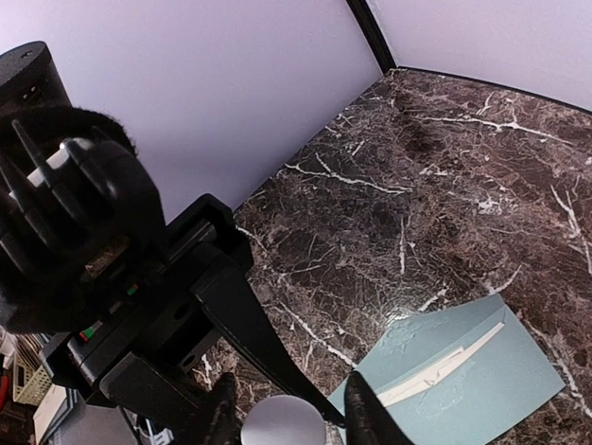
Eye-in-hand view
What's the camera's distance to pixel (x=258, y=248)? (Unit: inches) Round it.
Answer:
About 21 inches
Range to pixel (x=296, y=34)? (Unit: inches) Round it.
Answer:
About 23 inches
Measure the straight-line distance from pixel (x=444, y=113) to pixel (x=296, y=34). (Unit: inches) Round it.
Answer:
About 13 inches
In this picture, how far from the camera is pixel (x=356, y=314)? (Unit: inches) Round it.
Answer:
About 15 inches
Estimate the true distance between pixel (x=153, y=220) and pixel (x=258, y=248). (Unit: inches) Round it.
Answer:
About 19 inches
Measure pixel (x=356, y=314) to pixel (x=524, y=281), straight line. (Unit: inches) Round it.
Answer:
About 8 inches
What's the distance to pixel (x=444, y=113) from the camera position? (Unit: inches) Round it.
Answer:
About 20 inches
Which one is closer up, pixel (x=153, y=220) or pixel (x=160, y=150)?
Answer:
Pixel (x=153, y=220)
